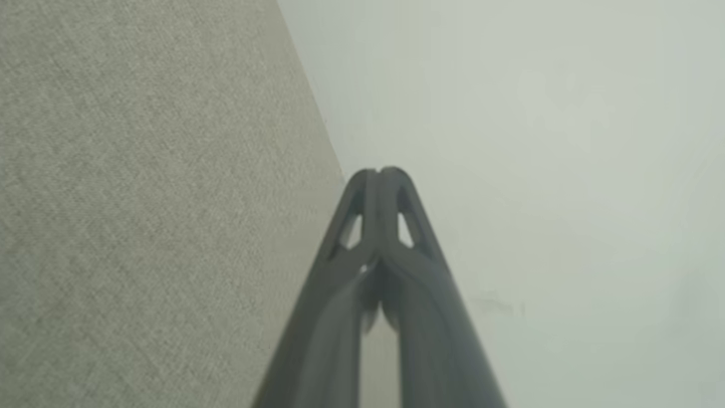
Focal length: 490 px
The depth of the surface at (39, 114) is 16.4 centimetres.
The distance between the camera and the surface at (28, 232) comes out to 16.0 centimetres.
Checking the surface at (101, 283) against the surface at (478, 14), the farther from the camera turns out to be the surface at (478, 14).
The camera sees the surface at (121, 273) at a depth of 19.3 centimetres.
